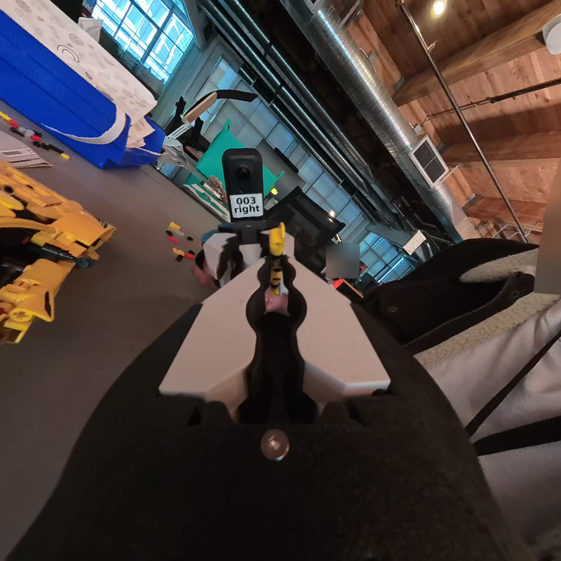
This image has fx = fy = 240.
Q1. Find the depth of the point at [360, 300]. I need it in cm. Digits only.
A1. 48.3

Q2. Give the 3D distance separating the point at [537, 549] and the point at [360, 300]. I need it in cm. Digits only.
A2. 36.0

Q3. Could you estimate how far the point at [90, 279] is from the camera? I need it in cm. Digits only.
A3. 20.7

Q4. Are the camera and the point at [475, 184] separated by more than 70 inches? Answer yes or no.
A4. Yes.

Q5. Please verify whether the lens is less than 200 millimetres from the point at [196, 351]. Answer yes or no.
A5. Yes.

